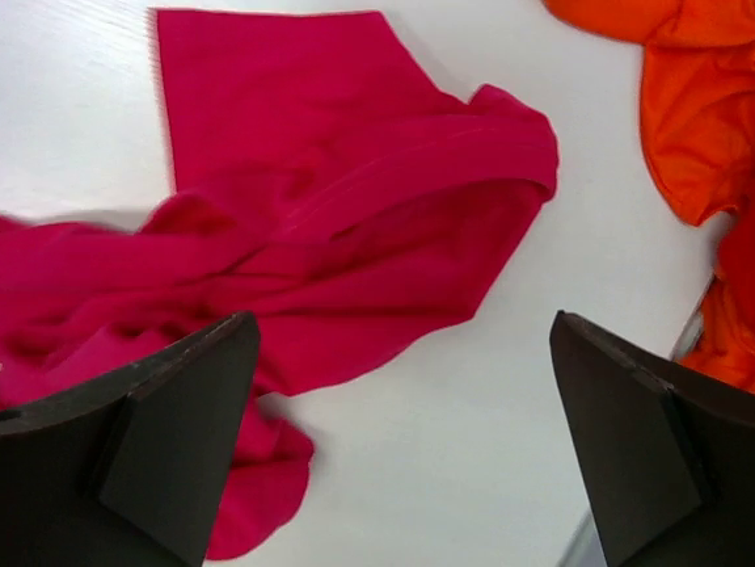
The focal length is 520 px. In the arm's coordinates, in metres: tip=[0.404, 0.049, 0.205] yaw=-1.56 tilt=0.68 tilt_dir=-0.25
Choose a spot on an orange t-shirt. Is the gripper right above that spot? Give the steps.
Orange t-shirt: pixel (680, 62)
Spot straight below the gripper: (347, 227)
Gap right in the image ≈ 0.227 m
Gap up in the image ≈ 0.103 m
Image right, in the arm's axes = (cos(yaw), sin(yaw)) = (cos(-1.56), sin(-1.56)) = (0.011, -1.000)
Image up, in the arm's axes = (-sin(yaw), cos(yaw)) = (1.000, 0.011)
Move = gap right · image right + gap up · image up = 0.227 · (0.011, -1.000) + 0.103 · (1.000, 0.011) = (0.105, -0.226) m
Target = tip + move = (0.404, 0.049) + (0.105, -0.226) = (0.509, -0.177) m
Distance to move = √(0.105² + (-0.226)²) = 0.249 m
Lined up (within 0.02 m)? 0.249 ≥ 0.02, so no
